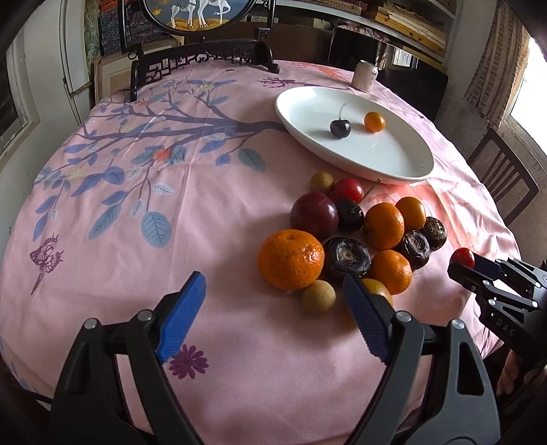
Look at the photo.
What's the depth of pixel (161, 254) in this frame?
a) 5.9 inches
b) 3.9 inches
a)
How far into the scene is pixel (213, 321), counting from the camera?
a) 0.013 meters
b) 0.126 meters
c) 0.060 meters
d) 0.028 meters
b)
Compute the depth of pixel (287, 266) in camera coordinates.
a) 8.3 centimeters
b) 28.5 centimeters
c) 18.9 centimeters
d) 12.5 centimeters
d)
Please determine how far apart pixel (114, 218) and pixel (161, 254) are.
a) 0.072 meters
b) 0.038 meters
a)
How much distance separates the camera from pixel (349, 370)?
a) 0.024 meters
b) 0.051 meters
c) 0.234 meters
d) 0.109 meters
d)
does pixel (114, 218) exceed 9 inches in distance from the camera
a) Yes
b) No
b)
